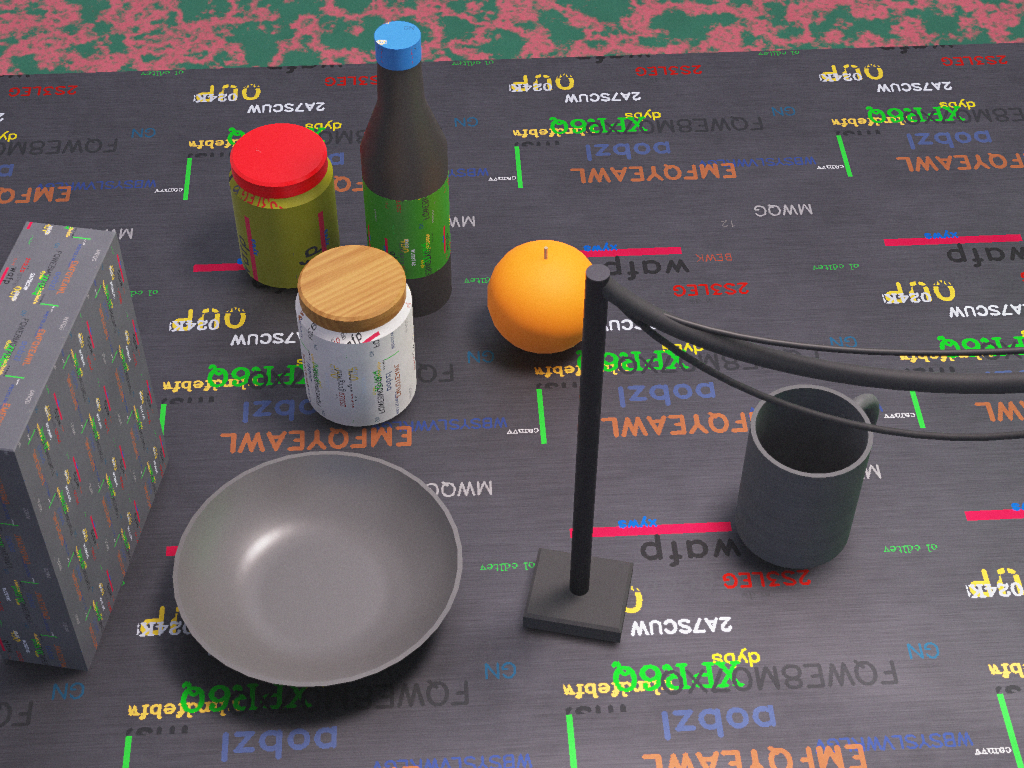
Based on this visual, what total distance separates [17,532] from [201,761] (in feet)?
0.585

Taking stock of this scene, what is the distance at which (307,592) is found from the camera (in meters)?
1.074

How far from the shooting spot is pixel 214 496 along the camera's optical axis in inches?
42.73

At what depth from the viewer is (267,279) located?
49.25 inches

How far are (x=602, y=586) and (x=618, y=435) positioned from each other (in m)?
0.139

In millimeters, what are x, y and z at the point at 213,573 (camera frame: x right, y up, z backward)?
(-189, -120, -1070)

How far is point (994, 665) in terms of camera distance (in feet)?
3.429

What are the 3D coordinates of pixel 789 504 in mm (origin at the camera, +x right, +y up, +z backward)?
(172, -75, -1047)

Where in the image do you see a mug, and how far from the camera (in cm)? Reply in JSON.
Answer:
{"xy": [797, 501], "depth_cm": 104.3}

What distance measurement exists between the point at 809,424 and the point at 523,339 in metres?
0.212

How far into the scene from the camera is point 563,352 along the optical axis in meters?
1.220

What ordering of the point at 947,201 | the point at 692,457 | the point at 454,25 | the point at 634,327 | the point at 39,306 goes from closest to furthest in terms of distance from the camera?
the point at 39,306 < the point at 692,457 < the point at 634,327 < the point at 947,201 < the point at 454,25

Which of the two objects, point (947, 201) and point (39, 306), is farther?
point (947, 201)

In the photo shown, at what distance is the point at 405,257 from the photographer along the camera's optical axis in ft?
3.926

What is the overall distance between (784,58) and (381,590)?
0.640 m

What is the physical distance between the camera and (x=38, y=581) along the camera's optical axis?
3.187 ft

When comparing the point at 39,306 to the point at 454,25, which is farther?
the point at 454,25

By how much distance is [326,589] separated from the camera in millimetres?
1076

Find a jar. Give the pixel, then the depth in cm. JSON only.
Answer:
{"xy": [356, 335], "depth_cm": 110.3}
